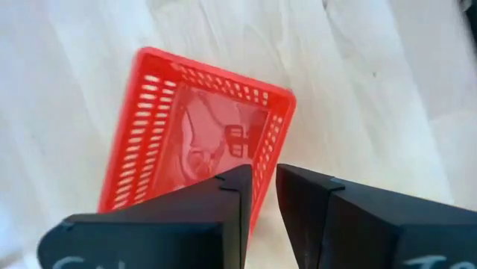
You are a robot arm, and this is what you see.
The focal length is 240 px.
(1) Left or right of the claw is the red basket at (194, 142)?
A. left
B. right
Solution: A. left
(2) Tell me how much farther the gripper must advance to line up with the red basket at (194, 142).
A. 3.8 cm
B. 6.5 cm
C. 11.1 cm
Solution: C. 11.1 cm
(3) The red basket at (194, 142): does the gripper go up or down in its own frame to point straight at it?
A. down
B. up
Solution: A. down
